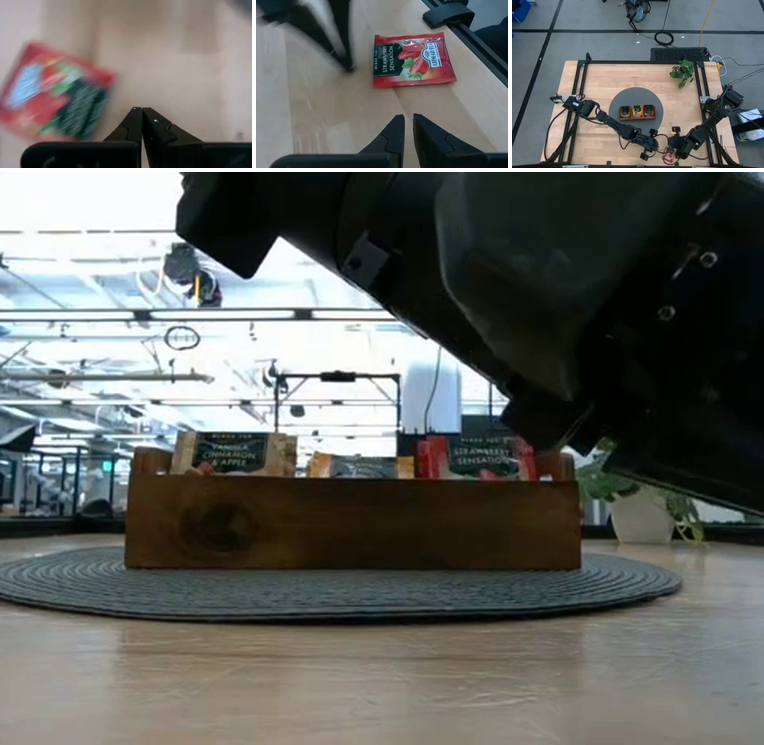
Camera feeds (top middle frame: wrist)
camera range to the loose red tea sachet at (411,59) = 16.7 centimetres
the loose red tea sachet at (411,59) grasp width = 7.6 centimetres
